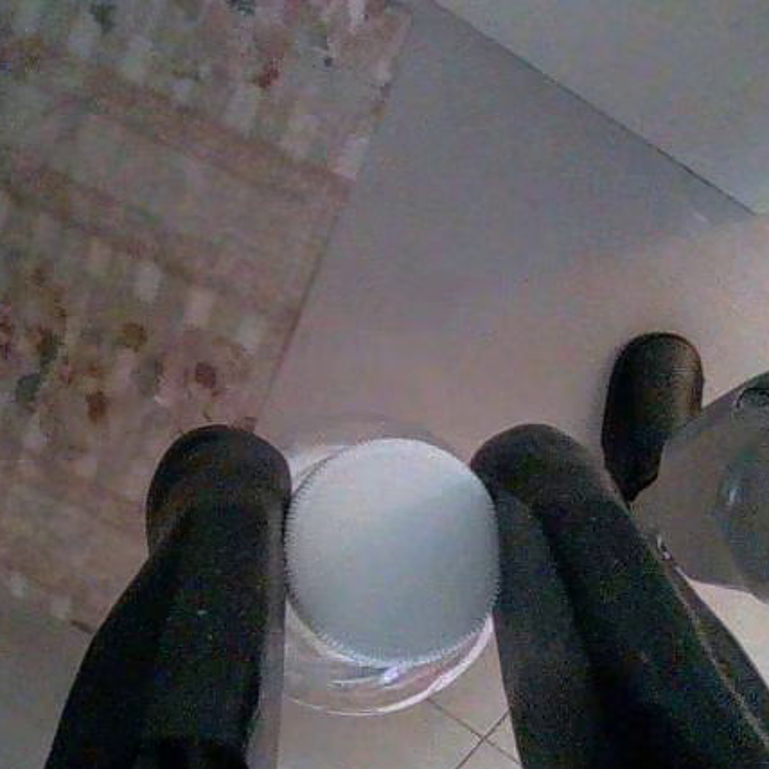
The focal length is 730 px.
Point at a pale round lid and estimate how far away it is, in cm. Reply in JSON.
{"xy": [392, 538], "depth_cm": 8.9}
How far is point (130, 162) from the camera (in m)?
0.645
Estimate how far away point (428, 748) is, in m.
0.704
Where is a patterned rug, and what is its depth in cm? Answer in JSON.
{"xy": [114, 187], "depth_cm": 65.3}
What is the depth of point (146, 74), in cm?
62.6
